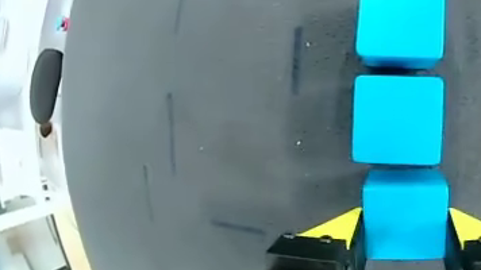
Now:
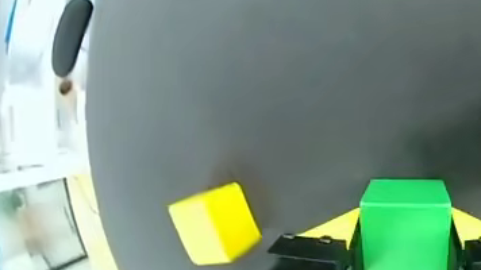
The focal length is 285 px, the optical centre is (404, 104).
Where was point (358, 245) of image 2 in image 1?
on the gripper
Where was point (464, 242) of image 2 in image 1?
on the gripper
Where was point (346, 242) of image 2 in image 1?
on the gripper
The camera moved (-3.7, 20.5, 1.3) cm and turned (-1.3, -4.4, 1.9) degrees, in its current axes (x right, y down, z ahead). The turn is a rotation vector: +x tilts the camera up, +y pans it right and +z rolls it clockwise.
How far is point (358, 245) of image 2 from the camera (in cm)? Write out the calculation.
Match in image 1: it moves with the camera, so can't triangulate
Estimated depth ≈ 8.9 cm
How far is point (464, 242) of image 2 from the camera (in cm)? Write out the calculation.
Match in image 1: it moves with the camera, so can't triangulate
Estimated depth ≈ 7.8 cm
